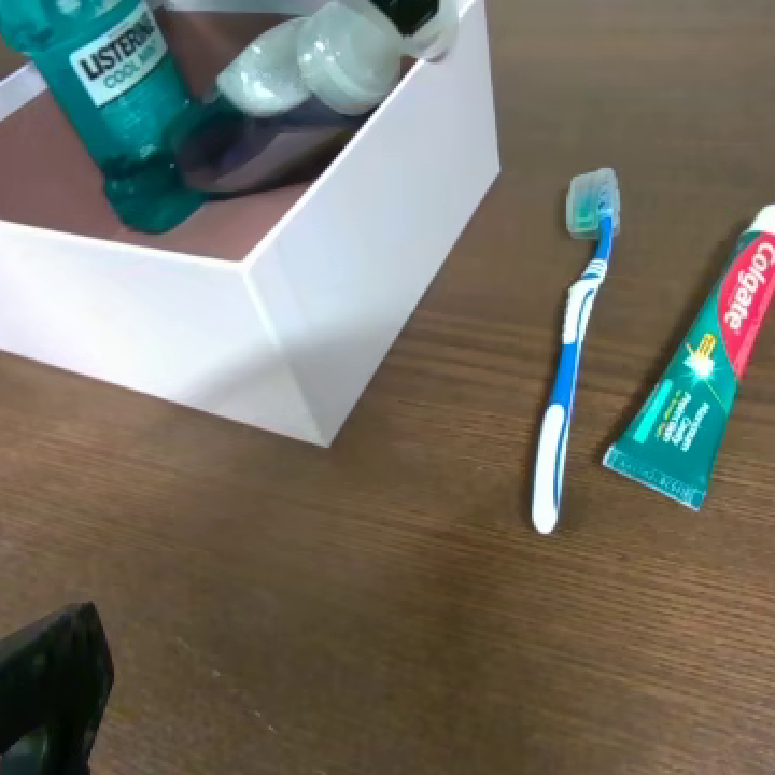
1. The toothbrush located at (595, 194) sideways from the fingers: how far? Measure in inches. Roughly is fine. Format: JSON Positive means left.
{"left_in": -3}
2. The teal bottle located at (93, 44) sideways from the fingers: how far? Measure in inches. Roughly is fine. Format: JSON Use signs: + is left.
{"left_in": 6}
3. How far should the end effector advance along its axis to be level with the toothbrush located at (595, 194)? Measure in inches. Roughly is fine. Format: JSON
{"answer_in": 10}
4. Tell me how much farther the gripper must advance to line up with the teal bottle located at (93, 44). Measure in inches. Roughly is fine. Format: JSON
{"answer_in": 10}
